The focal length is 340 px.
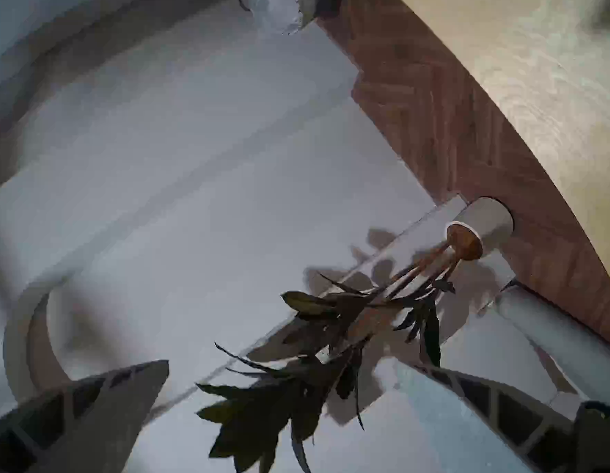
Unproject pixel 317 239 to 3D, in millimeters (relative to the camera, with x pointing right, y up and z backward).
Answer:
(66, -11, -1711)

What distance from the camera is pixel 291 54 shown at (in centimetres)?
172.0

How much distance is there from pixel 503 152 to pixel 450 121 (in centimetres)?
27.2

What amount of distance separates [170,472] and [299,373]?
0.684m

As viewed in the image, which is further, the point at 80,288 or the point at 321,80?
the point at 321,80

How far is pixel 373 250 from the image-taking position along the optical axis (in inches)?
68.74

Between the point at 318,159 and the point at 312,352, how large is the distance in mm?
1023

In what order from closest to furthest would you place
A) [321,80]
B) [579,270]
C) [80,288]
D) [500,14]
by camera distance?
[500,14], [579,270], [80,288], [321,80]

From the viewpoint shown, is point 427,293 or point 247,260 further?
point 247,260

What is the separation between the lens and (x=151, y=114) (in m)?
1.524

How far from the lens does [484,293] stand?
5.262 ft

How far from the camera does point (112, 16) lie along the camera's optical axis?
1.843 meters

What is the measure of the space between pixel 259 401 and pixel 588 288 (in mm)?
1404

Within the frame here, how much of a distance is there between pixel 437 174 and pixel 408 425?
4.162 feet

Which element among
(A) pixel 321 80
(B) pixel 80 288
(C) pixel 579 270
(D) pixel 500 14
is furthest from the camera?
(A) pixel 321 80

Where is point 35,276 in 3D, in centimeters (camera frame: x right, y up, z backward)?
(-115.8, -15.5, -127.1)

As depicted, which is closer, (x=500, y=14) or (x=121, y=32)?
(x=500, y=14)

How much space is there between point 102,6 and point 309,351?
7.339 ft

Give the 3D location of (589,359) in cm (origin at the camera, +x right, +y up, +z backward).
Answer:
(130.7, -53.0, -132.0)

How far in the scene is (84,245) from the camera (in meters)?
1.363

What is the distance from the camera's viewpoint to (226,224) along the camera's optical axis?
64.95 inches

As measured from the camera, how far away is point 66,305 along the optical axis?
1431mm

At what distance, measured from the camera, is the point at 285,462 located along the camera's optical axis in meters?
1.396
